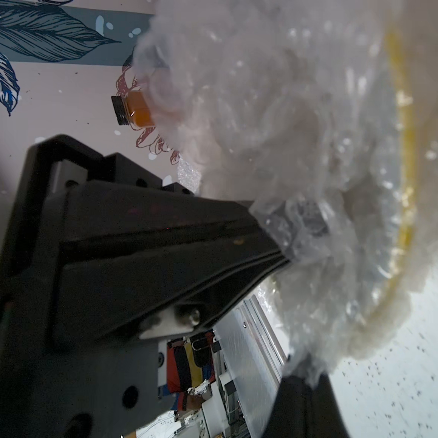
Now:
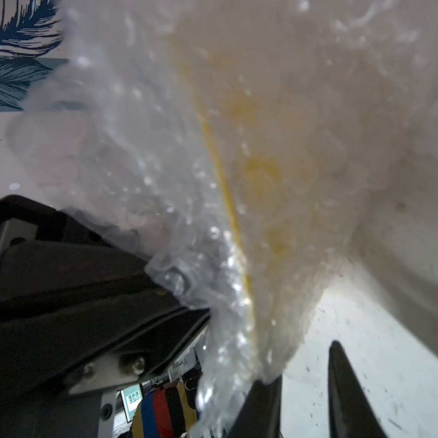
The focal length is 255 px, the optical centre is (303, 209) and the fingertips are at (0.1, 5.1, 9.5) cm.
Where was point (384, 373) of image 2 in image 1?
out of view
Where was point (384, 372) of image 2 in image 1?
out of view
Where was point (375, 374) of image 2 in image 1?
[436, 334]
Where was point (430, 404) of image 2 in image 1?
out of view
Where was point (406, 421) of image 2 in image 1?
out of view
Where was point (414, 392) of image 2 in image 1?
out of view
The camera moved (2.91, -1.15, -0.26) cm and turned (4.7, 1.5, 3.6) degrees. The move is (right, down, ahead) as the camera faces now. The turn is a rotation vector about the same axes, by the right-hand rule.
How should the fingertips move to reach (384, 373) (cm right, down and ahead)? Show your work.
Same point in image 1: out of view, so can't triangulate
Depth ≈ 11.3 cm
Right of the camera ≈ 3.6 cm
Down from the camera ≈ 6.8 cm
Offset = (right, down, depth) - fingertips = (3.6, 6.8, 11.3) - (0.1, 5.1, 9.5) = (3.5, 1.7, 1.8) cm
If I closed now, would that point be between the fingertips? no
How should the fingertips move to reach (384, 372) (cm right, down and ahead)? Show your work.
Same point in image 1: out of view, so can't triangulate
Depth ≈ 11.3 cm
Right of the camera ≈ 3.6 cm
Down from the camera ≈ 6.7 cm
Offset = (right, down, depth) - fingertips = (3.6, 6.7, 11.3) - (0.1, 5.1, 9.5) = (3.5, 1.6, 1.8) cm
If I closed now, would that point be between the fingertips? no
